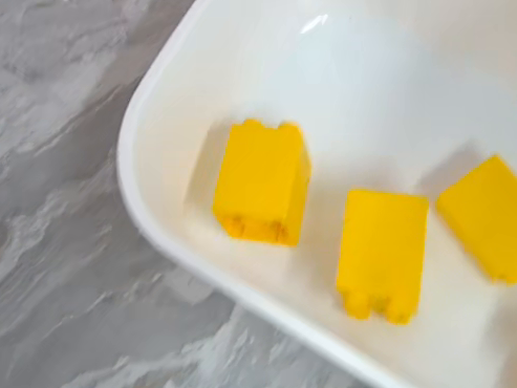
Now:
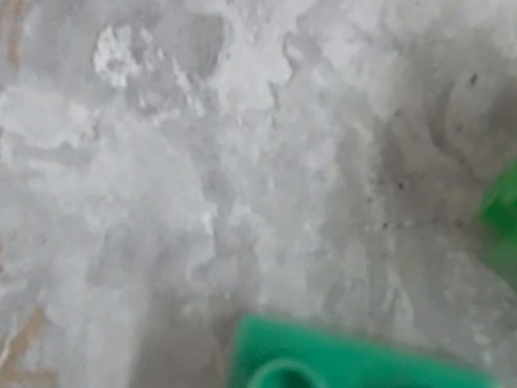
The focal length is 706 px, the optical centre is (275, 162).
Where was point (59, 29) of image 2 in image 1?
out of view
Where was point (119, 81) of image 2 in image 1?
out of view
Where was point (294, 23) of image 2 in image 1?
out of view
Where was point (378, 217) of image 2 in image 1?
out of view
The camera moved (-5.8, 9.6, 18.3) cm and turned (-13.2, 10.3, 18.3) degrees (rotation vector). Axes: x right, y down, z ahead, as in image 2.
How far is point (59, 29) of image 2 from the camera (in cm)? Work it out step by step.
In image 1: out of view, so can't triangulate
Estimated depth ≈ 11.3 cm
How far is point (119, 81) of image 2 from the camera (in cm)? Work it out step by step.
In image 1: out of view, so can't triangulate
Estimated depth ≈ 11.1 cm
